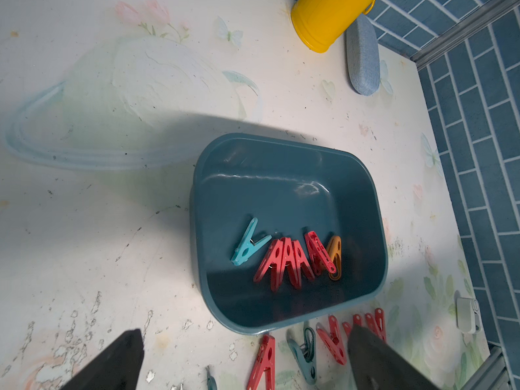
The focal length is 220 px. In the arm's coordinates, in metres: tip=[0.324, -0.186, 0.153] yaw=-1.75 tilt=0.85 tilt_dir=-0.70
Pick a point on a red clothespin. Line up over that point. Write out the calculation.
Red clothespin: at (264, 363)
Going straight down, the gripper lands at: (174, 291)
Gap right in the picture ≈ 0.094 m
Gap up in the picture ≈ -0.071 m
Picture right, in the arm's axes = (cos(yaw), sin(yaw)) = (cos(-1.75), sin(-1.75)) = (-0.178, -0.984)
Picture up, in the arm's axes = (-sin(yaw), cos(yaw)) = (0.984, -0.178)
Move = gap right * picture right + gap up * picture up = 0.094 * (-0.178, -0.984) + (-0.071) * (0.984, -0.178) = (-0.087, -0.080) m
New position = tip + move = (0.324, -0.186) + (-0.087, -0.080) = (0.237, -0.266) m
Distance to move = sqrt((-0.087)^2 + (-0.080)^2) = 0.118 m
Already lined up (within 0.02 m)? 0.118 >= 0.02, so no
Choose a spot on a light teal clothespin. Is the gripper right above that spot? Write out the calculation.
Light teal clothespin: at (248, 248)
Going straight down, the gripper lands at: (174, 291)
Gap right in the picture ≈ 0.074 m
Gap up in the picture ≈ 0.040 m
Picture right, in the arm's axes = (cos(yaw), sin(yaw)) = (cos(-1.75), sin(-1.75)) = (-0.178, -0.984)
Picture up, in the arm's axes = (-sin(yaw), cos(yaw)) = (0.984, -0.178)
Move = gap right * picture right + gap up * picture up = 0.074 * (-0.178, -0.984) + 0.040 * (0.984, -0.178) = (0.026, -0.080) m
New position = tip + move = (0.324, -0.186) + (0.026, -0.080) = (0.350, -0.266) m
Distance to move = sqrt(0.026^2 + (-0.080)^2) = 0.084 m
Lined up (within 0.02 m)? 0.084 >= 0.02, so no
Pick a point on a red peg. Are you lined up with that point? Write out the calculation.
Red peg: at (319, 255)
Going straight down, the gripper lands at: (174, 291)
Gap right in the picture ≈ 0.175 m
Gap up in the picture ≈ 0.034 m
Picture right, in the arm's axes = (cos(yaw), sin(yaw)) = (cos(-1.75), sin(-1.75)) = (-0.178, -0.984)
Picture up, in the arm's axes = (-sin(yaw), cos(yaw)) = (0.984, -0.178)
Move = gap right * picture right + gap up * picture up = 0.175 * (-0.178, -0.984) + 0.034 * (0.984, -0.178) = (0.002, -0.178) m
New position = tip + move = (0.324, -0.186) + (0.002, -0.178) = (0.326, -0.364) m
Distance to move = sqrt(0.002^2 + (-0.178)^2) = 0.178 m
Lined up (within 0.02 m)? 0.178 >= 0.02, so no
